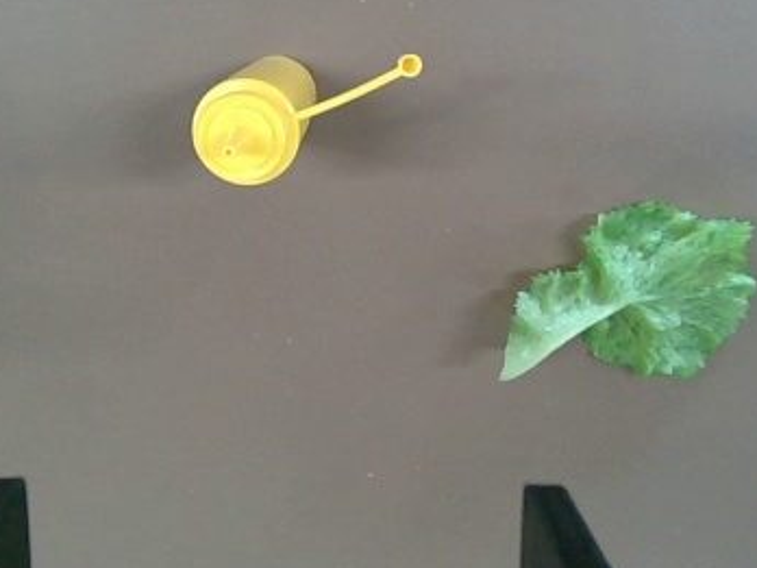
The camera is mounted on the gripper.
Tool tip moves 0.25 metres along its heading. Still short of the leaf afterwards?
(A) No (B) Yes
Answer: B
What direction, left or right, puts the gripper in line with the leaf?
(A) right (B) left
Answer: A
